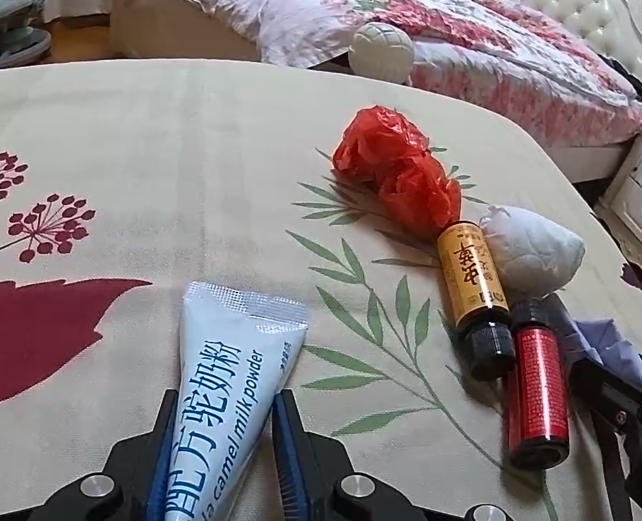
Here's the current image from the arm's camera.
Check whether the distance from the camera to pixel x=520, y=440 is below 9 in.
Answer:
yep
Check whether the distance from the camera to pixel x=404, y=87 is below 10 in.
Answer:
nope
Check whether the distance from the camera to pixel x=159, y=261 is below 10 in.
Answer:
yep
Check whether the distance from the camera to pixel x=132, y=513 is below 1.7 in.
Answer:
nope
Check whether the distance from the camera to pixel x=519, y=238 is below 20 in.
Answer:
yep
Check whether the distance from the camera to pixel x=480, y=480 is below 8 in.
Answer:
yep
